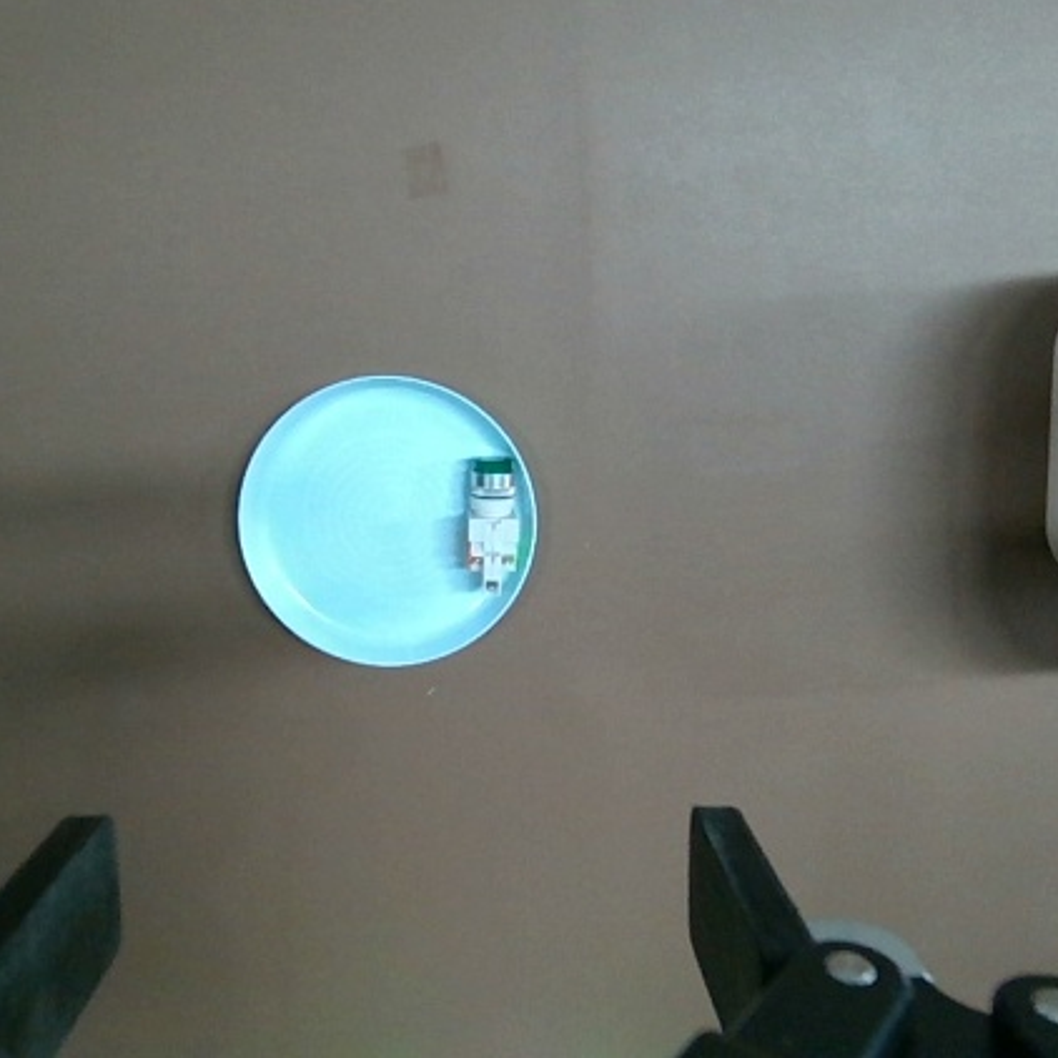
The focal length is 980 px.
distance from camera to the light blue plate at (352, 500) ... 61.3 cm
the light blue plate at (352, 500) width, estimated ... 18.5 cm
